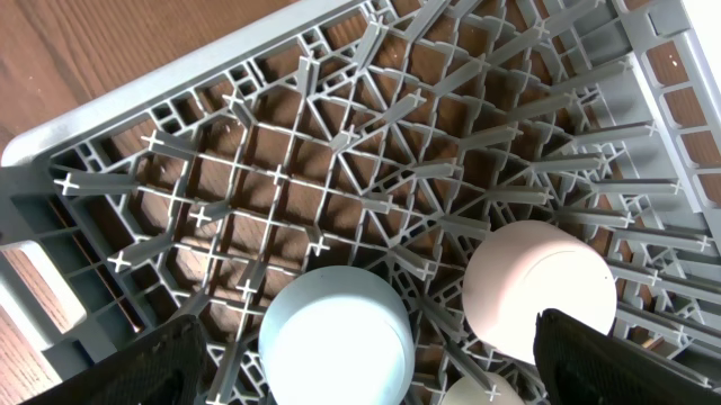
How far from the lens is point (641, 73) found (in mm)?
329

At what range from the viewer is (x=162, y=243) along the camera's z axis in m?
0.284

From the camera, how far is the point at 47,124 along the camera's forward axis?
0.266 metres

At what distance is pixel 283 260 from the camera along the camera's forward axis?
32.9 centimetres

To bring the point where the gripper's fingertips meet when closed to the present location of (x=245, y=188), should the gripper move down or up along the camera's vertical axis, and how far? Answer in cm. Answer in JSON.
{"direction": "up", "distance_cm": 4.7}

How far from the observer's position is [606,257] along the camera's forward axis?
0.387m

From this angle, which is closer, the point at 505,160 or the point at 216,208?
the point at 216,208

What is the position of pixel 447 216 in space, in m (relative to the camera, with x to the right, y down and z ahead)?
(0.078, 0.012, 0.333)

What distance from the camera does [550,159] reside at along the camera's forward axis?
0.345 meters

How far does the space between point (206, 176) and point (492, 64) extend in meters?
0.270

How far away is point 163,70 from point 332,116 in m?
0.139

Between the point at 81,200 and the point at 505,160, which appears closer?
the point at 81,200

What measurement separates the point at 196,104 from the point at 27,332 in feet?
0.642

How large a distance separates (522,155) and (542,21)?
0.405ft

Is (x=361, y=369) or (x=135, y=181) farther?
(x=135, y=181)

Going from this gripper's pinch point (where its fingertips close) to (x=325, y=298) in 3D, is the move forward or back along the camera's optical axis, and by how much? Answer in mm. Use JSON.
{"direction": "forward", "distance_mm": 156}

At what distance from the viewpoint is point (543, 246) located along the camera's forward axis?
27.8 cm

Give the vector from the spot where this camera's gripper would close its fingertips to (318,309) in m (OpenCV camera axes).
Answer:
(-0.029, 0.038, 0.152)

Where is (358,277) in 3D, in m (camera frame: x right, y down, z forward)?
(-0.003, 0.056, 0.279)

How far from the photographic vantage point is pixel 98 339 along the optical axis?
0.812 ft

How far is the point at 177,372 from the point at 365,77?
29.3 cm

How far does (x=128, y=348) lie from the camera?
0.073m

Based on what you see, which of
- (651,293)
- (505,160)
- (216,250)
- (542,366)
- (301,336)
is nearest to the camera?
(542,366)

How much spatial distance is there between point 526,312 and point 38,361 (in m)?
0.388

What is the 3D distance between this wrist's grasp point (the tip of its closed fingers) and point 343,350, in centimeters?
16.6

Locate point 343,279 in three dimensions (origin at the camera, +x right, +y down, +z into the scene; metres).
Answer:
(-0.014, 0.056, 0.270)

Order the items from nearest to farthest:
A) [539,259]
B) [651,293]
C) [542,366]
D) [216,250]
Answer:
[542,366]
[539,259]
[216,250]
[651,293]
